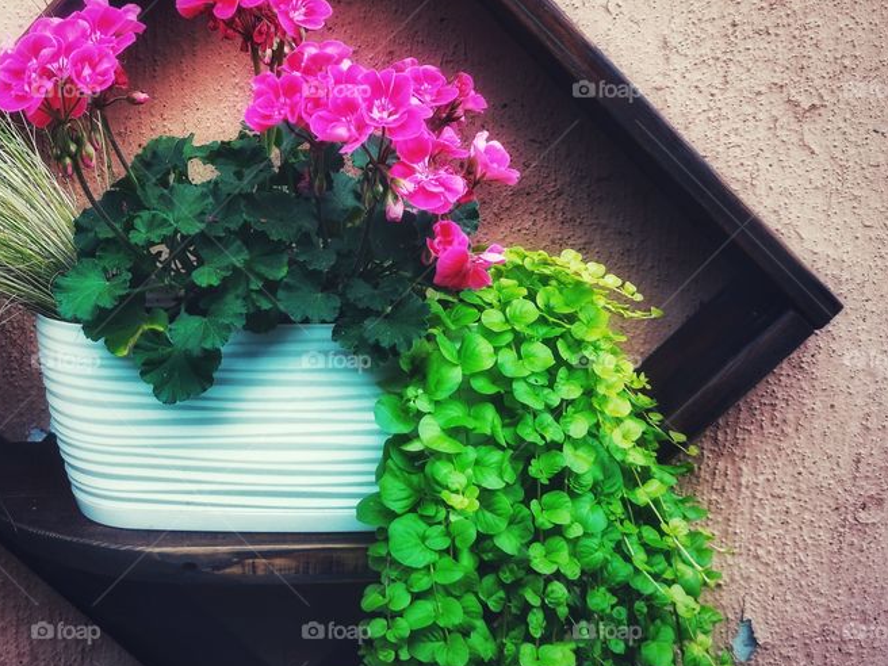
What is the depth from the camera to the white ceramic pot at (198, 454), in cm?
86.0
